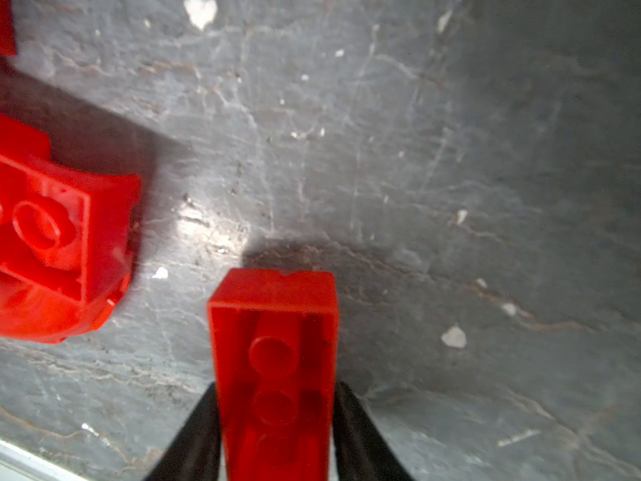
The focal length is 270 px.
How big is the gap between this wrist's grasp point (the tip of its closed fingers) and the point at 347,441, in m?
0.030

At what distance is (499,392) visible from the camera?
9.9 centimetres

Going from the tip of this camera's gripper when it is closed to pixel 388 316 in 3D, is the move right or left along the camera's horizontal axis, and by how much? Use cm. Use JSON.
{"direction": "right", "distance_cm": 3.6}

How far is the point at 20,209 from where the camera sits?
5.7cm

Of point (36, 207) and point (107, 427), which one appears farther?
point (107, 427)

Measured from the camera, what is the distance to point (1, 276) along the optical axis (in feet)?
0.250

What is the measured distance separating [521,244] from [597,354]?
0.139ft

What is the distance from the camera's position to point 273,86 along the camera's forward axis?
0.069m

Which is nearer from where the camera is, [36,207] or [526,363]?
[36,207]

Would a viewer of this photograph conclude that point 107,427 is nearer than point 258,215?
No

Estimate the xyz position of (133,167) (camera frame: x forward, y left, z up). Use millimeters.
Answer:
(74, 57, 21)

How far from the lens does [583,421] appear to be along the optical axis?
0.102m

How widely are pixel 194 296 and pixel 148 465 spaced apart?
3.63 inches

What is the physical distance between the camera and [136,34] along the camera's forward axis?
0.211 ft

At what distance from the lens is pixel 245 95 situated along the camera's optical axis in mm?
70

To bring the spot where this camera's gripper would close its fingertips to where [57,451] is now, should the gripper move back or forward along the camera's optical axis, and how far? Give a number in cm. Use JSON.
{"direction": "forward", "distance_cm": 2.1}

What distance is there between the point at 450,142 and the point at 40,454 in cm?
21.8

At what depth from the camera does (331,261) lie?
0.277 feet

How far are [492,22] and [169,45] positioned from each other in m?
0.078

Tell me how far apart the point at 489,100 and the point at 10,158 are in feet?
0.369

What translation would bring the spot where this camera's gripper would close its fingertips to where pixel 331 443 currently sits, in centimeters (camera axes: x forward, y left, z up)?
(1.3, -1.9, -2.3)

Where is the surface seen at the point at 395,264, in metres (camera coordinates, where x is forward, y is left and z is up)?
(0.085, -0.021, -0.007)

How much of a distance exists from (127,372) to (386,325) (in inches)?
4.02

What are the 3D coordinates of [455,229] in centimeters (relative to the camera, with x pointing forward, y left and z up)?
(8.2, -3.7, 0.3)

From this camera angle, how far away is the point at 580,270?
86 millimetres
